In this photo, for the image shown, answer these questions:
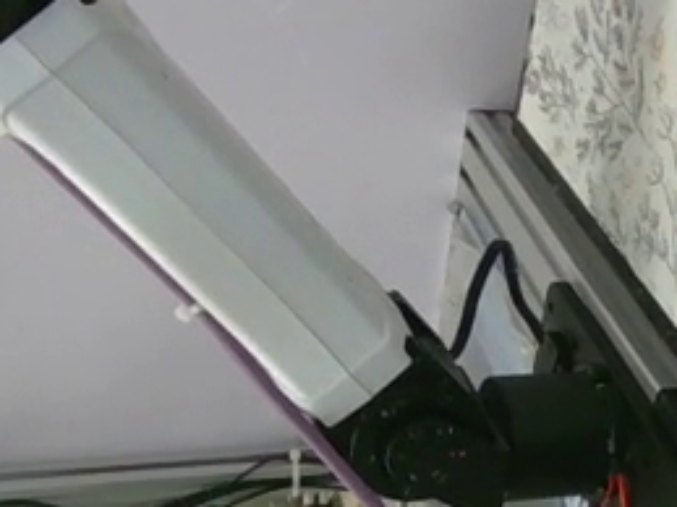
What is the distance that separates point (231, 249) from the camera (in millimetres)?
454

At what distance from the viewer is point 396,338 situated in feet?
1.60

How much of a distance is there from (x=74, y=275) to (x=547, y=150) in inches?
13.36

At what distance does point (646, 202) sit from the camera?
526 millimetres

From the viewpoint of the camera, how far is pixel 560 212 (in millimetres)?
643

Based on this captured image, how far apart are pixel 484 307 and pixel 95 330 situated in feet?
0.90

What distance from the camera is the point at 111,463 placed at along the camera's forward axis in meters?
0.89

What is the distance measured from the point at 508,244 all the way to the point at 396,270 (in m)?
0.17

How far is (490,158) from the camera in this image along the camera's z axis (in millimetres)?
750

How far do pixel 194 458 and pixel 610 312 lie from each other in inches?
17.34

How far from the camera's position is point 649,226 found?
1.724ft

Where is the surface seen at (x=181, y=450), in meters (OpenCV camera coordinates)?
(-0.116, 0.153, 0.897)

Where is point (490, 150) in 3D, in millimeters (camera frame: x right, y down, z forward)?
(102, -68, 752)

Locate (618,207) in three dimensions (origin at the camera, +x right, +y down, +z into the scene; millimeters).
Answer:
(140, -24, 558)

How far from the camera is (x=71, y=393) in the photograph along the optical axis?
0.85 m

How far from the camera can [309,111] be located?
0.78 m
